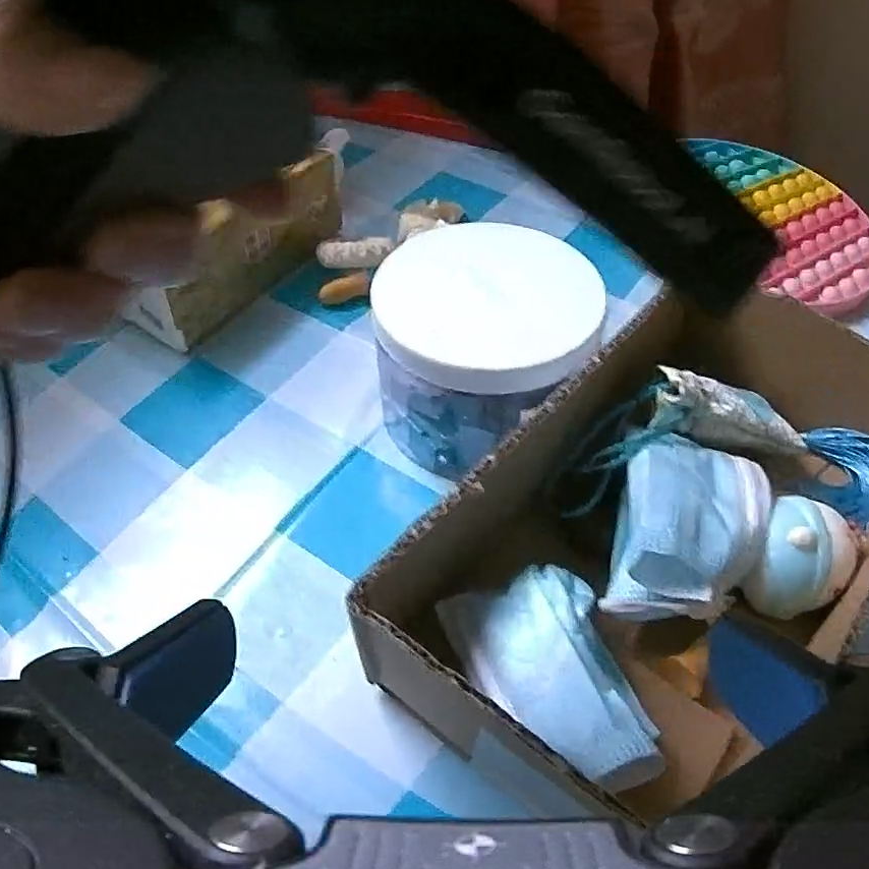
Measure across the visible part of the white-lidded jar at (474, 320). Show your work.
Actual size ≈ 10.5 cm
Edge pixels: (383, 406), (561, 240)
Size in the image = √((561 − 383)² + (406 − 240)²) = 243 px
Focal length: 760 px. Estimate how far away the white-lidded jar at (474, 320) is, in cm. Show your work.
Distance from the camera = focal length × actual size ÷ size in the image = 760 × 10.5 ÷ 243 = 32.8 cm
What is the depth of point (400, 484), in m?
0.321
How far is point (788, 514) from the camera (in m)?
0.260
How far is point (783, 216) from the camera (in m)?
0.459
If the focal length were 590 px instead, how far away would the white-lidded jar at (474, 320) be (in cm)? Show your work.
Distance from the camera = focal length × actual size ÷ size in the image = 590 × 10.5 ÷ 243 = 25.5 cm
